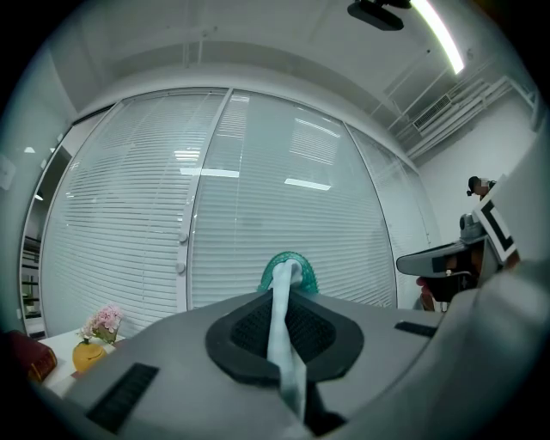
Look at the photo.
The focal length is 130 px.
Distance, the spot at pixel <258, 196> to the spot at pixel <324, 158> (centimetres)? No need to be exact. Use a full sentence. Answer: The distance separating the spot at pixel <258, 196> and the spot at pixel <324, 158> is roughly 52cm.
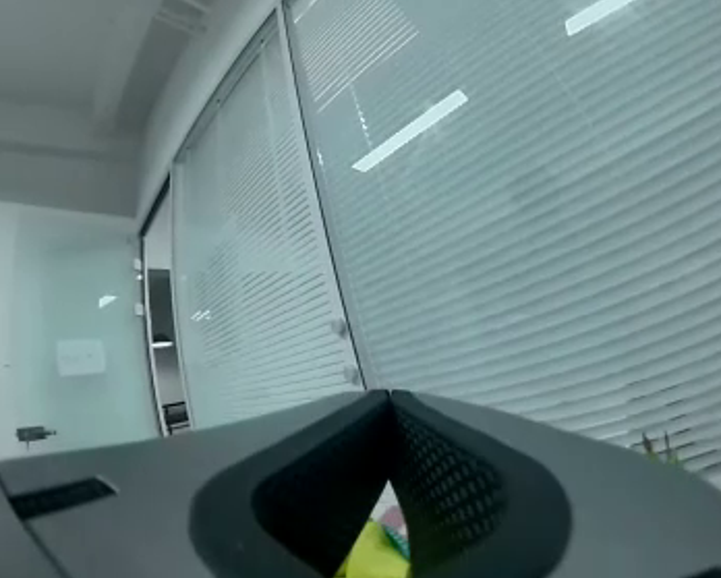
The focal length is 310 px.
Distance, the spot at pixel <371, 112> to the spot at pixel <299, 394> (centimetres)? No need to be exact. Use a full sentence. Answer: The distance separating the spot at pixel <371, 112> and the spot at pixel <299, 394> is roughly 69cm.
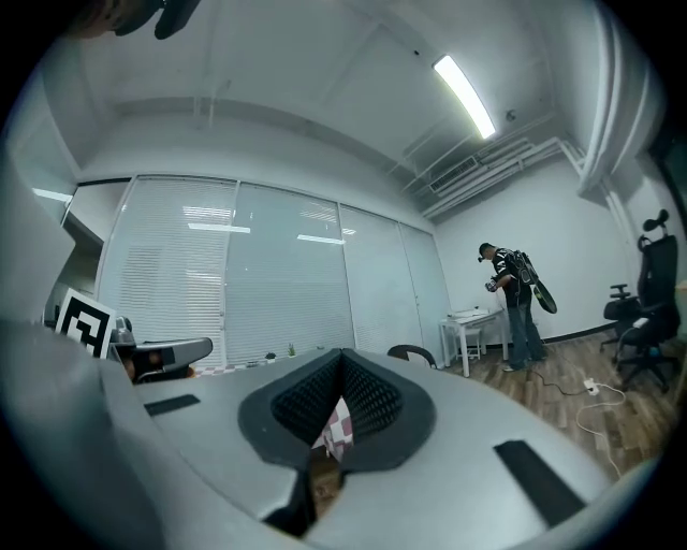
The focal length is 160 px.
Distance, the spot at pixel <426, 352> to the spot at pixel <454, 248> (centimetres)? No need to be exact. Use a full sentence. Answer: The distance separating the spot at pixel <426, 352> and the spot at pixel <454, 248> is roughly 205cm.
